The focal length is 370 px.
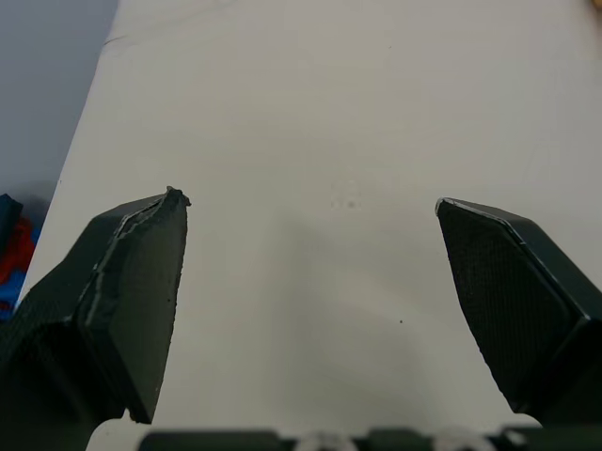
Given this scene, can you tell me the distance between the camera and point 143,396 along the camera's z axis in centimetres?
6.5

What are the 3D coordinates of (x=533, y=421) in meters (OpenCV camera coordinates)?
(0.055, 0.047, 0.087)

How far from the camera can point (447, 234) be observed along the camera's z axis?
96 mm

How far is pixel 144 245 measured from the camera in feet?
0.22

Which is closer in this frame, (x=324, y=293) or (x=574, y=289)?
(x=574, y=289)

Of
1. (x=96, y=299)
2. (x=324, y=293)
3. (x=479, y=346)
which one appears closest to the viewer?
(x=96, y=299)

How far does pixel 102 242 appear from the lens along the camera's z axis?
6.4cm

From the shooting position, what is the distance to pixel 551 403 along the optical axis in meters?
0.06

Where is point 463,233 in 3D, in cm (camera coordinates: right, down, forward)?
(3.9, 0.2, 8.8)

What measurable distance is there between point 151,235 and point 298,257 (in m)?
0.08

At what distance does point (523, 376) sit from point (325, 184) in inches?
4.67

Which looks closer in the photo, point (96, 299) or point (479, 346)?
point (96, 299)

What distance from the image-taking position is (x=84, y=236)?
6.7 centimetres

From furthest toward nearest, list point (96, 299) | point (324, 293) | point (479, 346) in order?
point (324, 293), point (479, 346), point (96, 299)

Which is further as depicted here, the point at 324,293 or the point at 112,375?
the point at 324,293

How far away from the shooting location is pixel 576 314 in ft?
0.18

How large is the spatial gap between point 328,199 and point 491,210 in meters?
0.09

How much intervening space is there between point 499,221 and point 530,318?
20 millimetres

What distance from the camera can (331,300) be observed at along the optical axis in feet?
0.41

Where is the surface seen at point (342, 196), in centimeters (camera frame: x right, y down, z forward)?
(1.8, -1.3, 16.4)

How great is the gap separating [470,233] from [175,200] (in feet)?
0.23

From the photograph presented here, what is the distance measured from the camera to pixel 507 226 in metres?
0.07

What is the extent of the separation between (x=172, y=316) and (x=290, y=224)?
8.4 cm
